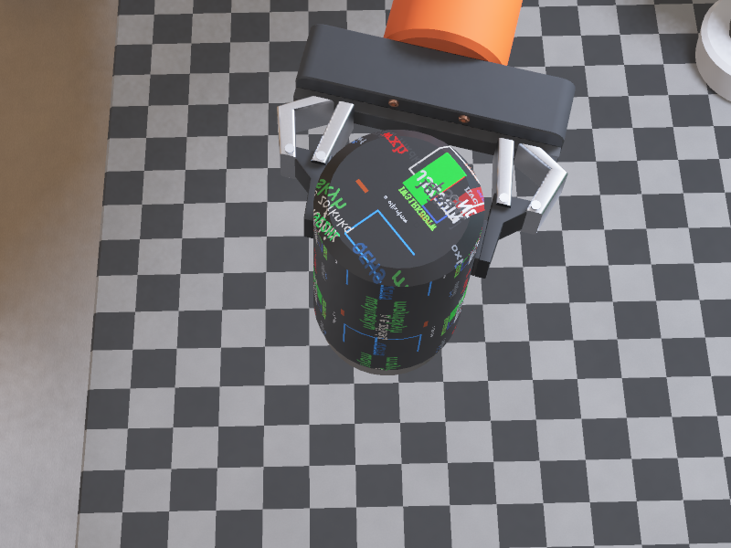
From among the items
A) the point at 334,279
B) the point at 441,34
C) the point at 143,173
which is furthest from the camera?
the point at 143,173

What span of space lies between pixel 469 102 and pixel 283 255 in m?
0.415

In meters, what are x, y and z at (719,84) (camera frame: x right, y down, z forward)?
(0.266, -0.142, 1.223)

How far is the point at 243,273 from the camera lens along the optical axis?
115.4 centimetres

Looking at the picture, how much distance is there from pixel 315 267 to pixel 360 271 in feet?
0.193

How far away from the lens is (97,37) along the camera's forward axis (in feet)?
7.746

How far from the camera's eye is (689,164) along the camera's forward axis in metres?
1.202

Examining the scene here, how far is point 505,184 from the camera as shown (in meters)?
0.756

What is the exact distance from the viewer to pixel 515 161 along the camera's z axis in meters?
0.783

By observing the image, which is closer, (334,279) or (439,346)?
(334,279)

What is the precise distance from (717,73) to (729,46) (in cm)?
2.2

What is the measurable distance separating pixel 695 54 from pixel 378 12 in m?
0.248

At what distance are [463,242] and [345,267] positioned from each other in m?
0.051

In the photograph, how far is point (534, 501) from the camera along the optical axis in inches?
41.67

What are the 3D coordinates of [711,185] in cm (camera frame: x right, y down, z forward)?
(25.3, -6.5, 119.2)

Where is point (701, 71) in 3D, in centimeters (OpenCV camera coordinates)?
(25.6, -15.4, 123.9)

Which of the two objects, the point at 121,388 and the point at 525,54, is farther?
the point at 525,54

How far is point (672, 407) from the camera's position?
1.094m

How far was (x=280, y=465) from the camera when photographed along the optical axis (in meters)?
1.074

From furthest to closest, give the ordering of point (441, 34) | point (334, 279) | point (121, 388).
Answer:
1. point (121, 388)
2. point (441, 34)
3. point (334, 279)

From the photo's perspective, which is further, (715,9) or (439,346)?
(715,9)

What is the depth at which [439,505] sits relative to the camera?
1058 mm

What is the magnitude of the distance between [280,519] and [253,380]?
10.4 cm
